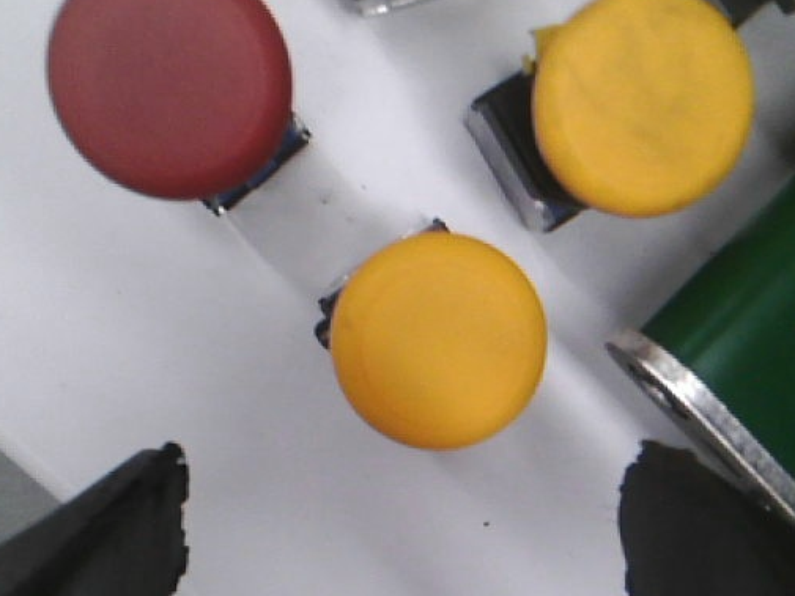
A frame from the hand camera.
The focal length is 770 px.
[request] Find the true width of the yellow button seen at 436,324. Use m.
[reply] Best guess: 0.038 metres.
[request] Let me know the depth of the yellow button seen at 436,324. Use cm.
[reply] I'd say 13.3 centimetres.
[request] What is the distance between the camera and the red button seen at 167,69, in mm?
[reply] Close to 123 millimetres.
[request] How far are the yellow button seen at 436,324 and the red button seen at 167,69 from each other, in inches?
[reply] Around 2.4 inches, point to point.
